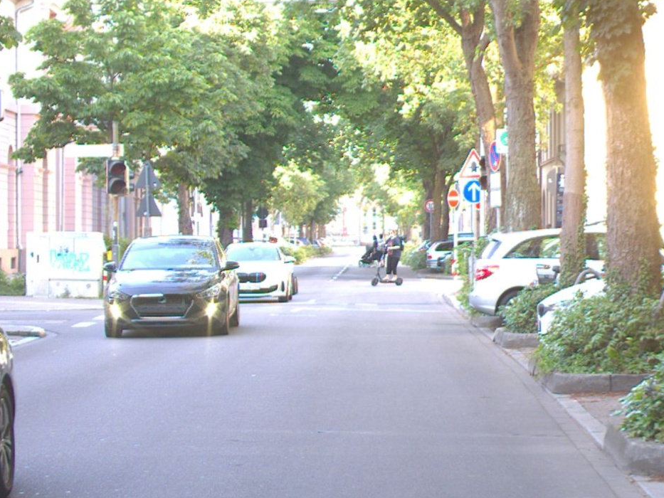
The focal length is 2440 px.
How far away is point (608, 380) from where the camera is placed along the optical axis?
21710 mm

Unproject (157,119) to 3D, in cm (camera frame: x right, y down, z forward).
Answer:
(-407, -302, 5721)

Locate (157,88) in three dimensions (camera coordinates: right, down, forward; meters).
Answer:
(-4.09, -3.75, 57.65)

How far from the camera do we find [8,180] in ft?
244

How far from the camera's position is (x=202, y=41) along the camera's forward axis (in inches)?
2628

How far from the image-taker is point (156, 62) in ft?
189

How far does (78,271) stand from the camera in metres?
56.6

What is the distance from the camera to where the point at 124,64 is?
58374mm

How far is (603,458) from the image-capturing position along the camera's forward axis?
1627 centimetres

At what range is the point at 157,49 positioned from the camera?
5750 centimetres

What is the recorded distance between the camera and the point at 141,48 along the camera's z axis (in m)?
58.3

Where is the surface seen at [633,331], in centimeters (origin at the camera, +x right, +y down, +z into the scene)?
(279, 76, 2243)

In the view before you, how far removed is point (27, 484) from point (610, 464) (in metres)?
4.07
